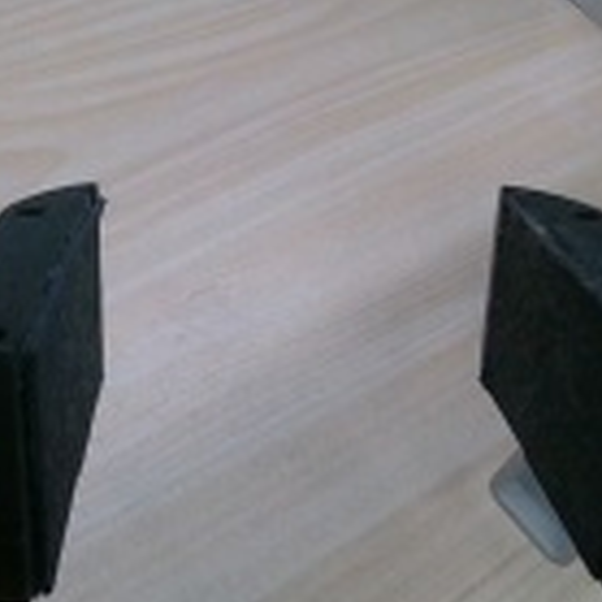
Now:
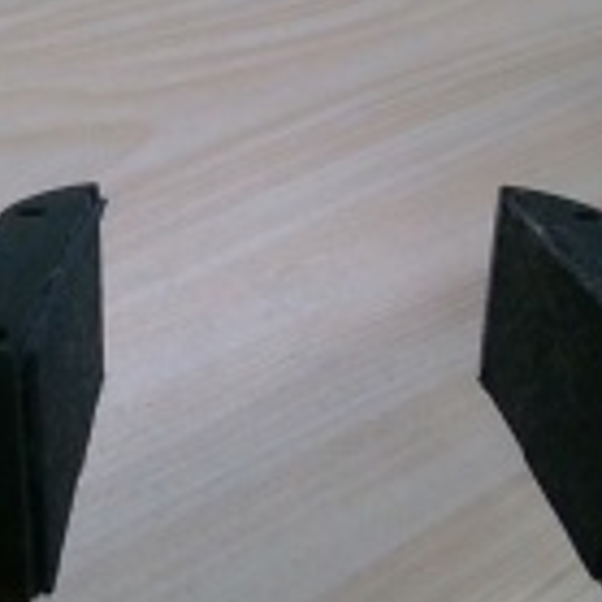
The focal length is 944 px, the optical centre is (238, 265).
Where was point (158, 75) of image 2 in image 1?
[72, 99]
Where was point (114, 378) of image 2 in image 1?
hidden
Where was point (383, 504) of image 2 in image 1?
[294, 525]
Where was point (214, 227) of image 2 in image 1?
[127, 251]
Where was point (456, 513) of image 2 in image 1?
[368, 530]
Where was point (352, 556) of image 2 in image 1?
[262, 579]
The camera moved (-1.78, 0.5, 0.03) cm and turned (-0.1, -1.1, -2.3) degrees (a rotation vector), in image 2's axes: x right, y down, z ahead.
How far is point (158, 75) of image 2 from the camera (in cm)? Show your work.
Match in image 1: (72, 99)
Lens distortion: small
With the camera's turn undone = (72, 99) rotated by (0.1, 1.1, 2.3) degrees = (97, 92)
Disparity in x = 97 - 158 = -61 px
Pixels from centre = 97 - 238 = -141 px
Depth = (focal length × move right - pixels from centre × move ahead) / disparity = (944 × (-1.78) - (-141) × 0.03) / (-61) = (-1680.32 - (-4.23)) / (-61) = -1676.09 / (-61) = 27.5 cm
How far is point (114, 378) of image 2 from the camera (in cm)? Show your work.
Match in image 1: hidden, so can't triangulate
Depth ≈ 21.4 cm
